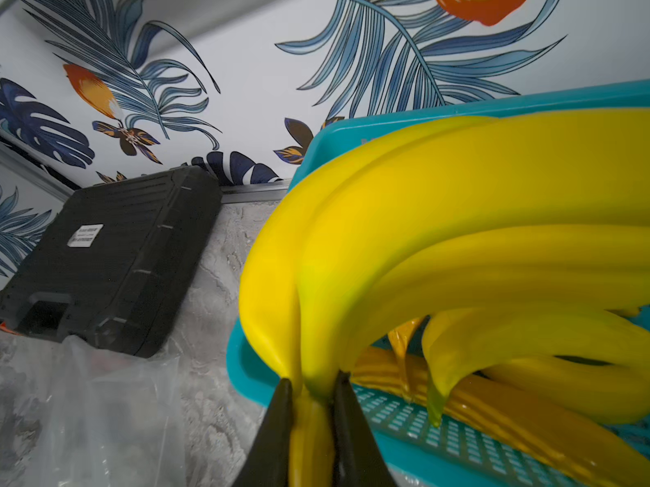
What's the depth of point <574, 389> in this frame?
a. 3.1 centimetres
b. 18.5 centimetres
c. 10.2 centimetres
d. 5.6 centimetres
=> b
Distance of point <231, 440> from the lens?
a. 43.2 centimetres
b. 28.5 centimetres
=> b
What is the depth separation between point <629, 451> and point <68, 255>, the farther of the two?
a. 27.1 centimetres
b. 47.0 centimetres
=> a
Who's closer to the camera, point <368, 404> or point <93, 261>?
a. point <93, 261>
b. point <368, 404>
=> b
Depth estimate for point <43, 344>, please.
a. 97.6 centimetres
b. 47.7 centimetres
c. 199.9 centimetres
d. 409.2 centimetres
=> b
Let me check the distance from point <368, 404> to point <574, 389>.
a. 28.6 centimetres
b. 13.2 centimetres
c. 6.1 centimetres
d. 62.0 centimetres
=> b
